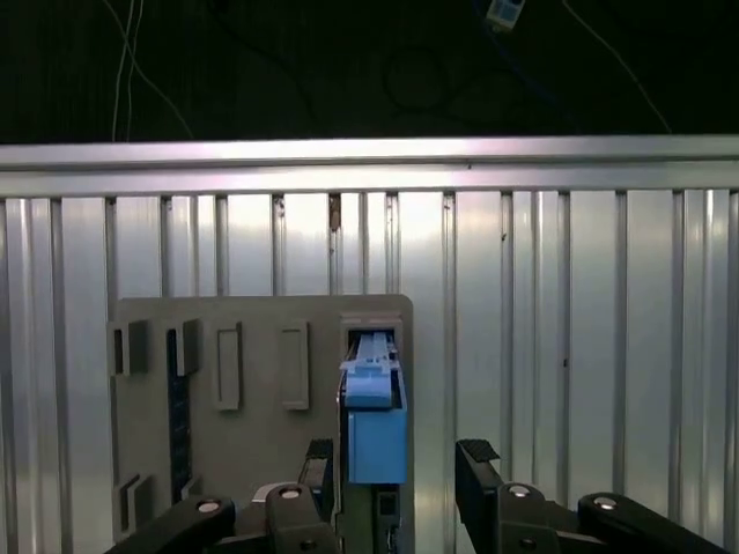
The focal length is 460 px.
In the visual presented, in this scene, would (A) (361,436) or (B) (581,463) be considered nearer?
(A) (361,436)

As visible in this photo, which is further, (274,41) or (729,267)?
(274,41)

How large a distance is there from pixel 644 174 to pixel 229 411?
1.090 feet

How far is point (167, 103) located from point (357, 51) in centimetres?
49.2

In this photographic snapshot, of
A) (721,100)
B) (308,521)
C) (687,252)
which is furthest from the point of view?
(721,100)

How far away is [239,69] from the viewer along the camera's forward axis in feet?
3.719

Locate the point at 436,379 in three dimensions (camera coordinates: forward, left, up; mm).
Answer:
(323, -47, -73)

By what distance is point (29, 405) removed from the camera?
327 millimetres

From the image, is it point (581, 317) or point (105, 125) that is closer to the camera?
point (581, 317)

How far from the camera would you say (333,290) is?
327 millimetres

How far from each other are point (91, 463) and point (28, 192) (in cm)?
20.0

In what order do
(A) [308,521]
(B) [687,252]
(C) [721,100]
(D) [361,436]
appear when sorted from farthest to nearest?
(C) [721,100]
(B) [687,252]
(D) [361,436]
(A) [308,521]

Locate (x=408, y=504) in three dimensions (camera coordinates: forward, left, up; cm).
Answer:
(31.8, -2.8, -16.0)

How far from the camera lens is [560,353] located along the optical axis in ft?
1.064

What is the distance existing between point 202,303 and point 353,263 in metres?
0.108

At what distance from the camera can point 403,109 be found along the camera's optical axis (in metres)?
1.120

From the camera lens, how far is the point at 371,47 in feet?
3.672

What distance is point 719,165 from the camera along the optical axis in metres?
0.317

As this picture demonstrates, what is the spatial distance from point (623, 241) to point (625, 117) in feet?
3.175

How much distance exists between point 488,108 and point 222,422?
102.3cm

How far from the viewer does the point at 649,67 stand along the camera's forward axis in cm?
110.4

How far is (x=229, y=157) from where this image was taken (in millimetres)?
322

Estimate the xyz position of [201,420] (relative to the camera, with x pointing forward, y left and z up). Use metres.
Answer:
(0.317, 0.117, -0.100)
